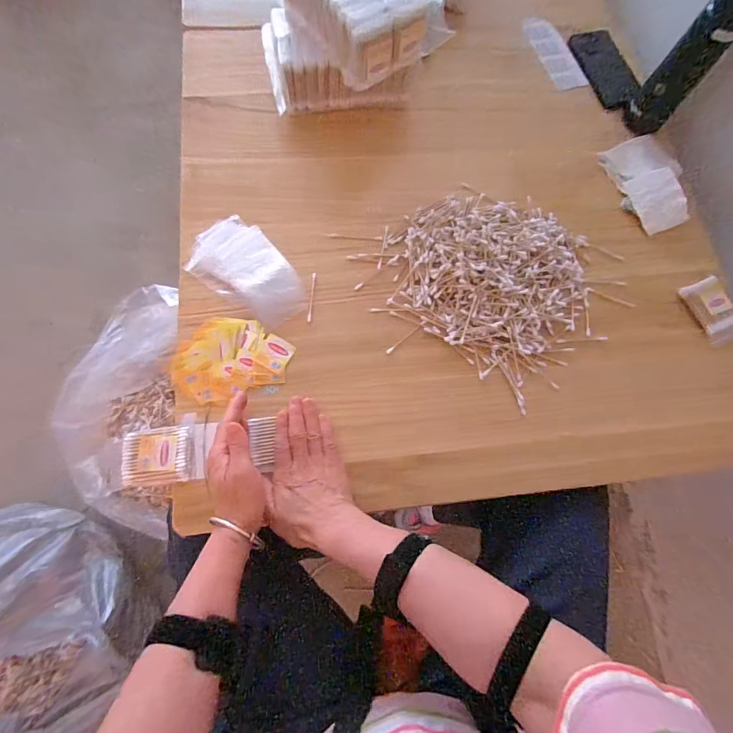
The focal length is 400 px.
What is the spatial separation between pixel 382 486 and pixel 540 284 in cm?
32.0

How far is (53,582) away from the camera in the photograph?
70.6 cm

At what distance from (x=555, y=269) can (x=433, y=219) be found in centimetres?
17.3

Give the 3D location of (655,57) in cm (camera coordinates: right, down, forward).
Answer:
(45.6, -48.8, 62.6)

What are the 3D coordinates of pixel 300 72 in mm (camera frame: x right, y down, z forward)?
(-89, -397, 535)

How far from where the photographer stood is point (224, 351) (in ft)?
1.56

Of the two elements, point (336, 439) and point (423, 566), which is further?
point (336, 439)

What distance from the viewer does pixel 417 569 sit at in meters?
0.33

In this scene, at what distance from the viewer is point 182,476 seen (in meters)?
0.44

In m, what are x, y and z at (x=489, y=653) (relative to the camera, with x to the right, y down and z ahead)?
(0.092, 0.215, 0.296)

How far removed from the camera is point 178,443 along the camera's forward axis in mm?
442

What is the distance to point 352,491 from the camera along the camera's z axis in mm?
434

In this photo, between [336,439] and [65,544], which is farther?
[65,544]

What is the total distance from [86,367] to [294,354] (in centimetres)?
53.6

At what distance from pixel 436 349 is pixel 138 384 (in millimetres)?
660

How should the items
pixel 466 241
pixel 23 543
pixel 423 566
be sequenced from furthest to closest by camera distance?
pixel 23 543, pixel 466 241, pixel 423 566

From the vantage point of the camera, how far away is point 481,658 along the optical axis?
0.30 metres

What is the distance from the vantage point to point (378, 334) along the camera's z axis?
1.645ft

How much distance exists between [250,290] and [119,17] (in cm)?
165.7

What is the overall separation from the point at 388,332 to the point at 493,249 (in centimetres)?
17.1

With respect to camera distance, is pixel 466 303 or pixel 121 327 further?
pixel 121 327

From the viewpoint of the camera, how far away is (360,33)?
1.512ft

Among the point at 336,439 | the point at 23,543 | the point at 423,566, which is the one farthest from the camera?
the point at 23,543
